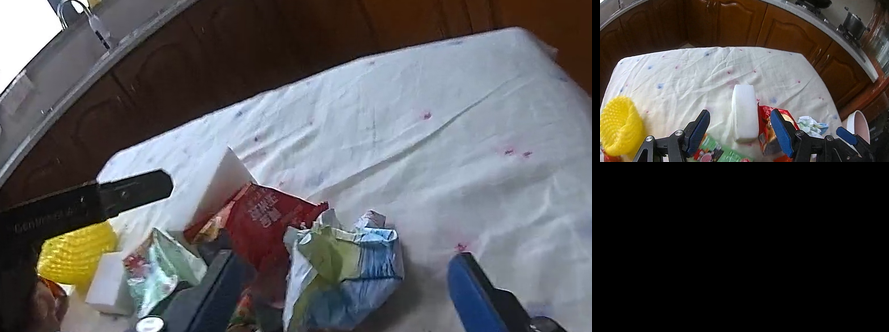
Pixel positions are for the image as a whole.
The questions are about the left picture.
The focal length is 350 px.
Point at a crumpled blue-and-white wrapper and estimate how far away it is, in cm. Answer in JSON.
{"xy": [345, 268], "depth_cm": 16.1}
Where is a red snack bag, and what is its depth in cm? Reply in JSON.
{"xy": [275, 223], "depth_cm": 21.0}
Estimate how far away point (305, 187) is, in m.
0.27
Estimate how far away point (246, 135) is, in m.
0.36
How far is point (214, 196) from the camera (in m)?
0.24
